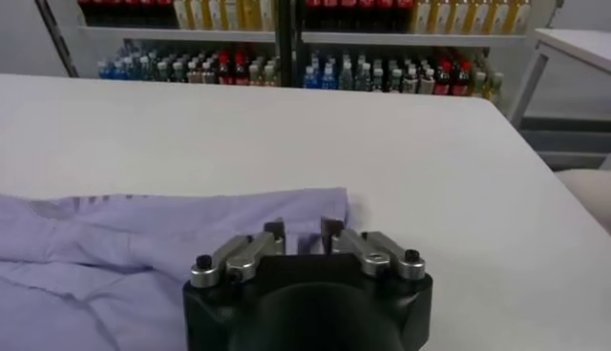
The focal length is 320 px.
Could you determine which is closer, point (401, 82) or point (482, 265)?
point (482, 265)

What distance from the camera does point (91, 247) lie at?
29.6cm

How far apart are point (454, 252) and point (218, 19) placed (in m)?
1.35

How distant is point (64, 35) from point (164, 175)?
142.1 centimetres

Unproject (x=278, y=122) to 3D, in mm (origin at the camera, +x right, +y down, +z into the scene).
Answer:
(-49, -91, 510)

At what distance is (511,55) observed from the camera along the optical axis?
144.9 centimetres

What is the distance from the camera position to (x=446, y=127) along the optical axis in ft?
1.66

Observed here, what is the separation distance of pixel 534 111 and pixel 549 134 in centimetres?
19.2

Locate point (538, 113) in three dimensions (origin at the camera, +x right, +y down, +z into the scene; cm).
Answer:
(152.2, -43.2, 207.5)

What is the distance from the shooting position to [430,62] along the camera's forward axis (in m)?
1.43

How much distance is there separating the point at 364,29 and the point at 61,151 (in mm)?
1175

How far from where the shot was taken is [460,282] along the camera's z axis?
28.0 centimetres

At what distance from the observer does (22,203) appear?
13.47 inches

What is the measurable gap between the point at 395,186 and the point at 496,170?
14.7 centimetres

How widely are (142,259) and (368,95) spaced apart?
46.8cm

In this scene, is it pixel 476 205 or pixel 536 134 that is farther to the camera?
pixel 536 134

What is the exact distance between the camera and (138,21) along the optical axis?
53.36 inches

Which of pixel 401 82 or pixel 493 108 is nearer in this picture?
pixel 493 108

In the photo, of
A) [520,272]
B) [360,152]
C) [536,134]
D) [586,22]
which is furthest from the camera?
[536,134]

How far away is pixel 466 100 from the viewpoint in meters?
0.59

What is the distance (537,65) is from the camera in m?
1.10

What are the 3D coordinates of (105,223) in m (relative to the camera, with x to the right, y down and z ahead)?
(-0.214, 0.047, 0.331)

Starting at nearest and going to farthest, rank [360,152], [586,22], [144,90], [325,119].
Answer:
[360,152] → [325,119] → [144,90] → [586,22]
